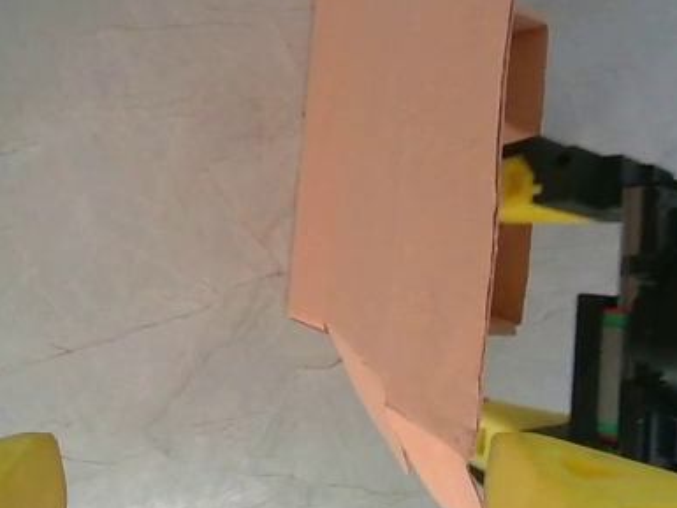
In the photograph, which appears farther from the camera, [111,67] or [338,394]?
[338,394]

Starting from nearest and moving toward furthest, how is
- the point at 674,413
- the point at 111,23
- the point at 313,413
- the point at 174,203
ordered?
the point at 674,413
the point at 111,23
the point at 174,203
the point at 313,413

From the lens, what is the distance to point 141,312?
0.278 meters

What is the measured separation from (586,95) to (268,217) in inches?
8.47

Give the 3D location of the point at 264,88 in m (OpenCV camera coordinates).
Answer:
(-0.032, -0.072, 0.297)

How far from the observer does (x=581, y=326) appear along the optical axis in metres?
0.236

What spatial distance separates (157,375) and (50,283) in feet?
0.194

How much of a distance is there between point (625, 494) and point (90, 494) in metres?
0.246

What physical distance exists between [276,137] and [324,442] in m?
0.144

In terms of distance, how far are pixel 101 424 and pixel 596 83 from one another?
1.074ft

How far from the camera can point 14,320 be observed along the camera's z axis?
0.251m

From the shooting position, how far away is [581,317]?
0.237 metres

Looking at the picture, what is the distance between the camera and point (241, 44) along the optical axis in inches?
11.39

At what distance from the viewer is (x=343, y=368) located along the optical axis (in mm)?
333

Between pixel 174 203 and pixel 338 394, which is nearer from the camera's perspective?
pixel 174 203

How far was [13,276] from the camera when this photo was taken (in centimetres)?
24.9

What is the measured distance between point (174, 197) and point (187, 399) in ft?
0.282

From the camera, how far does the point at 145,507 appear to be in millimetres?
287

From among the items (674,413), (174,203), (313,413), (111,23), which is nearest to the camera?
(674,413)

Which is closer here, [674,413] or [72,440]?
[674,413]

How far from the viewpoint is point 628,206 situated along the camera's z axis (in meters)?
0.236

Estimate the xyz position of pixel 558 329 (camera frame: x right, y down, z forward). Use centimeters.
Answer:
(12.4, 4.3, 41.1)

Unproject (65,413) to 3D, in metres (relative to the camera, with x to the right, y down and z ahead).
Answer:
(-0.107, 0.063, 0.265)
